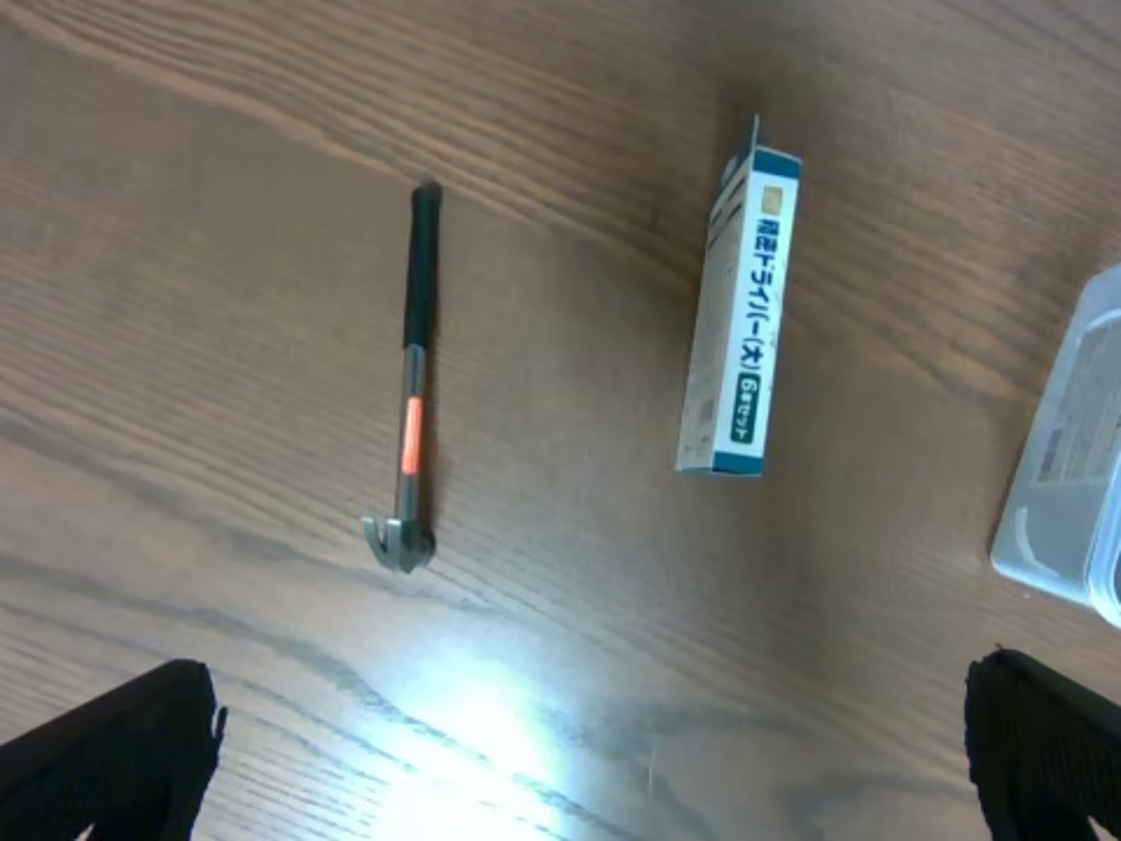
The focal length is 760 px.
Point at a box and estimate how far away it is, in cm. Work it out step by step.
Pixel: (746, 246)
Opposite edges: (718, 473), (763, 144)
Apparent size = sqrt((763 - 718)**2 + (473 - 144)**2) = 332 px
Actual size ~ 13.5 cm
Distance from the camera = focal length * actual size / apparent size = 760 * 13.5 / 332 = 30.9 cm
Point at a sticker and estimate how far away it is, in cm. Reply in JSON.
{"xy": [1115, 349], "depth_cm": 33.6}
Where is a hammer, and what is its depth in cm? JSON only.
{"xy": [398, 545], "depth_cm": 32.4}
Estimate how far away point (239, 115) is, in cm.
38.4
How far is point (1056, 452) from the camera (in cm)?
35.7
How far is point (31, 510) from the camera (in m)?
0.363
